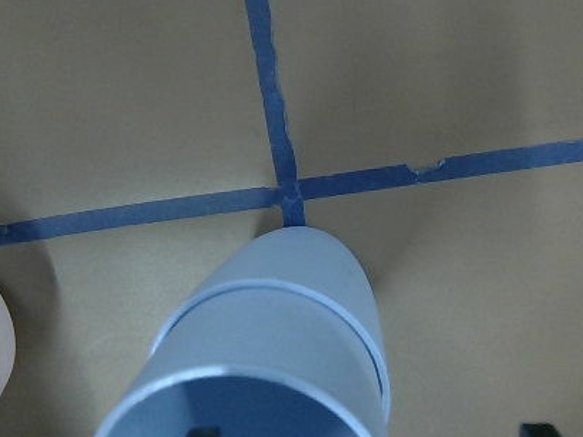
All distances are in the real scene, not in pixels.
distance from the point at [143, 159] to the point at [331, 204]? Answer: I get 8.7 cm.
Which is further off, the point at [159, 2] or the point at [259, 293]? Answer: The point at [159, 2] is further.
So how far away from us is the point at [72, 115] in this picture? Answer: It's roughly 30.3 cm from the lens.
